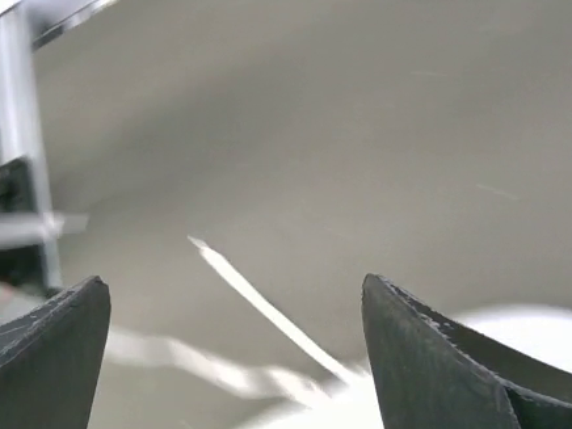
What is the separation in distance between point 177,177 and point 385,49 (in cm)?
21.0

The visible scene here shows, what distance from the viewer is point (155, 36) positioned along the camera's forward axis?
51.8cm

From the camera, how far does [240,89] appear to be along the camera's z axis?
0.466 meters

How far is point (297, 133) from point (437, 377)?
35.5 centimetres

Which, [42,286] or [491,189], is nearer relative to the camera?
[491,189]

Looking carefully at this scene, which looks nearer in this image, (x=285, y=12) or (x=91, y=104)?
(x=285, y=12)

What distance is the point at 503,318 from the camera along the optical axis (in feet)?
1.032

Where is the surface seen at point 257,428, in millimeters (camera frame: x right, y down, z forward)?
(-21, 160, 382)

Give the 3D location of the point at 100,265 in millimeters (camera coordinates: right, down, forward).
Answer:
(-172, 47, 465)

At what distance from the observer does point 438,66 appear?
0.411 m

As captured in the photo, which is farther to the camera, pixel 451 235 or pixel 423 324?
pixel 451 235

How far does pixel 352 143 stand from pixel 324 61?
3.26 inches

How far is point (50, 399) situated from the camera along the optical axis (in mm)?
99

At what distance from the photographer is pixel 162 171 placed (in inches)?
18.52

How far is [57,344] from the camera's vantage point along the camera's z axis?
0.101 metres

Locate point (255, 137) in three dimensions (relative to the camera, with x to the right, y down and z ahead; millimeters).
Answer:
(-27, -67, 448)

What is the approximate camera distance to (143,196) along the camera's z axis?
1.540ft

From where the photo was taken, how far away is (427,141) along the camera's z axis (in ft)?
1.308

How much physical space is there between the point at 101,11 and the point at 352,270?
0.402 meters

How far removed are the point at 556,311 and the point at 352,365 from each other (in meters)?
0.136

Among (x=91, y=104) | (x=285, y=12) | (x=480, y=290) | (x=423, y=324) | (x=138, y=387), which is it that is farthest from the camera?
(x=91, y=104)

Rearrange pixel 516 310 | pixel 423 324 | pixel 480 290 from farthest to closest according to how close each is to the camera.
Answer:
pixel 480 290 > pixel 516 310 > pixel 423 324

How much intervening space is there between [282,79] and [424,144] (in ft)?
0.453
